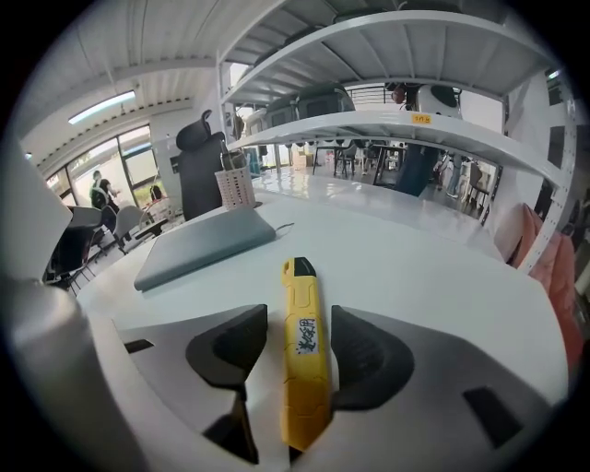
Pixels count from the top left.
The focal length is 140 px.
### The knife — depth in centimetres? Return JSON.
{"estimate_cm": 7.5}

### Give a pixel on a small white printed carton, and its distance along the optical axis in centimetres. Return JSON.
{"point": null, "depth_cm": null}

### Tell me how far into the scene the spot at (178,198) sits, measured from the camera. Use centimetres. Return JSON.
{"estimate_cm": 241.1}

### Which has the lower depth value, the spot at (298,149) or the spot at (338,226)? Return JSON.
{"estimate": "spot at (338,226)"}

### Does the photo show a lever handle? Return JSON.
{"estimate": false}

